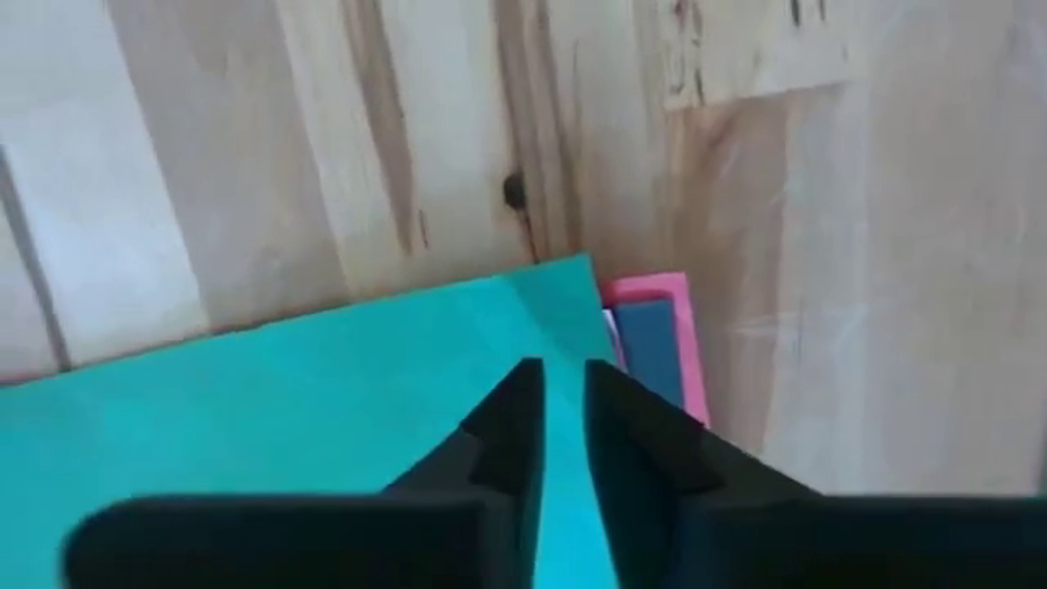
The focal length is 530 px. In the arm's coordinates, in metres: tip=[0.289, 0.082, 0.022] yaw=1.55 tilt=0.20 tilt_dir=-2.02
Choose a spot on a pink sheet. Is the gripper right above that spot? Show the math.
Pink sheet: pixel (687, 341)
Going straight down, the gripper lands at: (583, 338)
Error right in the picture ≈ 0.026 m
Error up in the picture ≈ 0.001 m
Picture right, in the arm's axes = (cos(yaw), sin(yaw)) = (cos(1.55), sin(1.55)) = (0.021, 1.000)
Picture up, in the arm's axes = (-sin(yaw), cos(yaw)) = (-1.000, 0.021)
Move = error right · picture right + error up · picture up = 0.026 · (0.021, 1.000) + 0.001 · (-1.000, 0.021) = (0.000, 0.026) m
Goal = tip + move = (0.289, 0.082) + (0.000, 0.026) = (0.289, 0.108) m
Length of the move = √(0.000² + 0.026²) = 0.026 m
Lined up (within 0.02 m)? 0.026 ≥ 0.02, so no
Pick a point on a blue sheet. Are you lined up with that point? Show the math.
Blue sheet: pixel (650, 347)
Going straight down, the gripper lands at: (583, 338)
Error right in the picture ≈ 0.017 m
Error up in the picture ≈ -0.001 m
Picture right, in the arm's axes = (cos(yaw), sin(yaw)) = (cos(1.55), sin(1.55)) = (0.021, 1.000)
Picture up, in the arm's axes = (-sin(yaw), cos(yaw)) = (-1.000, 0.021)
Move = error right · picture right + error up · picture up = 0.017 · (0.021, 1.000) + (-0.001) · (-1.000, 0.021) = (0.001, 0.017) m
Goal = tip + move = (0.289, 0.082) + (0.001, 0.017) = (0.290, 0.099) m
Length of the move = √(0.001² + 0.017²) = 0.017 m
Lined up (within 0.02 m)? 0.017 < 0.02, so yes
